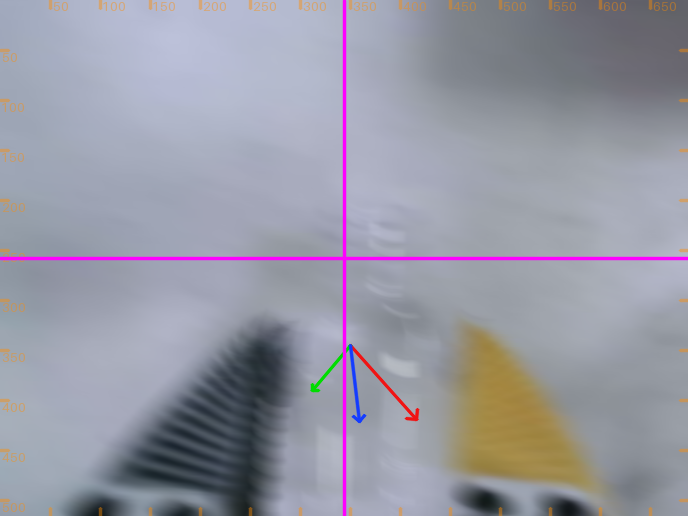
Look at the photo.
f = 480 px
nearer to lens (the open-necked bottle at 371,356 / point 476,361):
point 476,361
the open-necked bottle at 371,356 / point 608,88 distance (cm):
9
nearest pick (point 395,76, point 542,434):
point 542,434
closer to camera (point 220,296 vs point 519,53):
point 519,53
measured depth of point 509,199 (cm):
13
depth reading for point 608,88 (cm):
12
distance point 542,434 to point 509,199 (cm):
6
